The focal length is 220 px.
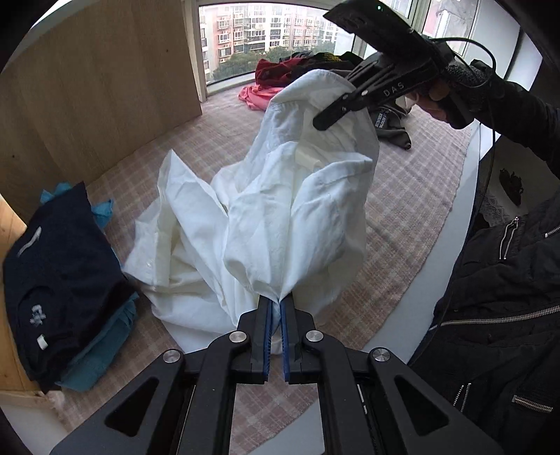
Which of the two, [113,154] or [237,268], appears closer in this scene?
[237,268]

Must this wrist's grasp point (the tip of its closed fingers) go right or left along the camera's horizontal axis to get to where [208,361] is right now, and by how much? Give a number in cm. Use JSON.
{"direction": "left", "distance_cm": 2.3}

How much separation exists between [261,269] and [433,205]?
42.1 centimetres

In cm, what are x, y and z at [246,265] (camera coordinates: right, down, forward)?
(-1.7, 1.5, 11.2)

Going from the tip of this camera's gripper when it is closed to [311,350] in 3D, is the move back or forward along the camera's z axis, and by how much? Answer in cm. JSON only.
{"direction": "back", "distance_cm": 6.0}

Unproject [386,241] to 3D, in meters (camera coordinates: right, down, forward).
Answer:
(0.172, 0.008, 0.316)

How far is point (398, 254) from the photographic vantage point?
304 mm

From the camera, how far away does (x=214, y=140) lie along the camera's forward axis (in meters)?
0.411

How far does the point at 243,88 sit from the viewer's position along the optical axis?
1.687 feet

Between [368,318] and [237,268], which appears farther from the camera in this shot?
[368,318]

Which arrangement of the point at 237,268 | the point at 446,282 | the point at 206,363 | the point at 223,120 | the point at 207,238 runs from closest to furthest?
the point at 206,363, the point at 237,268, the point at 207,238, the point at 446,282, the point at 223,120

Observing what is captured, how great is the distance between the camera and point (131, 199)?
0.333 meters

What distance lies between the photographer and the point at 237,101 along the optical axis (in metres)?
0.496

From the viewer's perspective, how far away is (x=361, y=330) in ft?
0.816

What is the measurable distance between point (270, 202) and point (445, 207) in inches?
17.22

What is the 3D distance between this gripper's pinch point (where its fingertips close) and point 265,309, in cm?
3.5

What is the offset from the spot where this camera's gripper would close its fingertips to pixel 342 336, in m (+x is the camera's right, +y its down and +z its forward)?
(0.080, 0.091, 0.112)

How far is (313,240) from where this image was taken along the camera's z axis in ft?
0.368

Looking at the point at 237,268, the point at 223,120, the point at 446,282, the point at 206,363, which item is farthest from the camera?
the point at 223,120

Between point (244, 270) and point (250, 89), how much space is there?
567 millimetres

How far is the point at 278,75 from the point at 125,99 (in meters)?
0.409

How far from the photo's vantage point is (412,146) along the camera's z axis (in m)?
0.450

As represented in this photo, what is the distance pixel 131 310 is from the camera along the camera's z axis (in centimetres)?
21.0

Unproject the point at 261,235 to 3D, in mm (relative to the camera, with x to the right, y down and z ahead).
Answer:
(-9, -1, 115)

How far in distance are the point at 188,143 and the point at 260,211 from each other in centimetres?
38.8

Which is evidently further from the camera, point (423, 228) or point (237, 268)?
point (423, 228)
